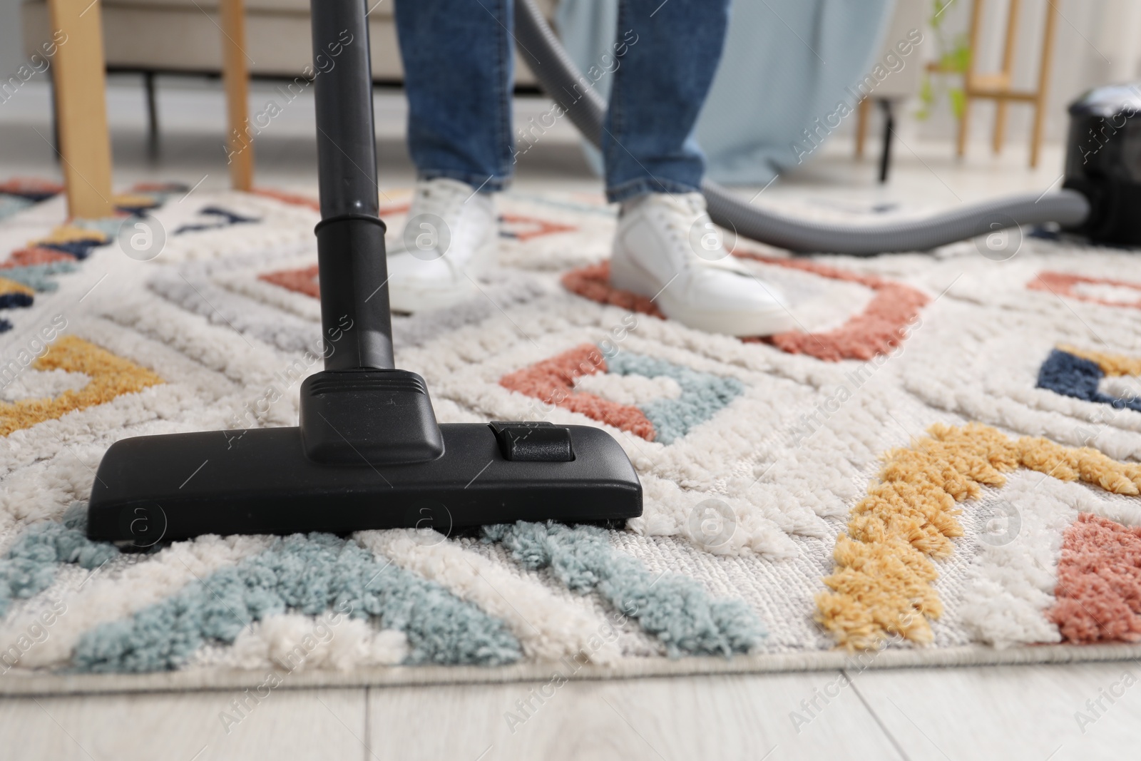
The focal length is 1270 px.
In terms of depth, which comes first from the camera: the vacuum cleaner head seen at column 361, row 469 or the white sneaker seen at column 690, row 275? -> It's the vacuum cleaner head.
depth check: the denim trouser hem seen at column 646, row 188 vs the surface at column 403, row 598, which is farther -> The farther one is the denim trouser hem seen at column 646, row 188.
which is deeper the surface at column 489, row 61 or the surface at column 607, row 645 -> the surface at column 489, row 61
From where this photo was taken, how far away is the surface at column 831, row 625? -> Roughly 673 mm.
